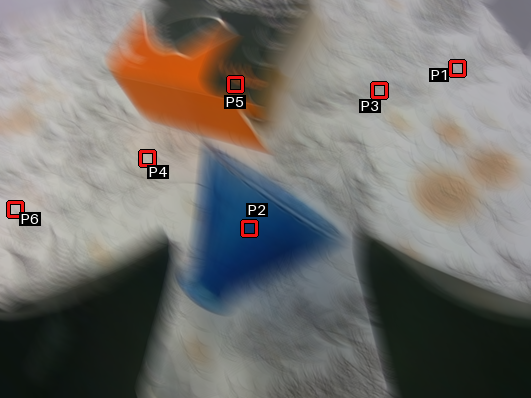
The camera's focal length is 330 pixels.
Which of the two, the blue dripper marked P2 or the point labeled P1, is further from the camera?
point labeled P1
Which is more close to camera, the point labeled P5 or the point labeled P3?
point labeled P5
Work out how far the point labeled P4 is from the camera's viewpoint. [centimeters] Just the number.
27.9
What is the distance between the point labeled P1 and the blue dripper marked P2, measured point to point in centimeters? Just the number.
23.3
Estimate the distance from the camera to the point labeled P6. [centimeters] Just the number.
27.6
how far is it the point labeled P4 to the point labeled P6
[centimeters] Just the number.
12.2
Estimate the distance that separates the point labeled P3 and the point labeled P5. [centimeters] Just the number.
12.7
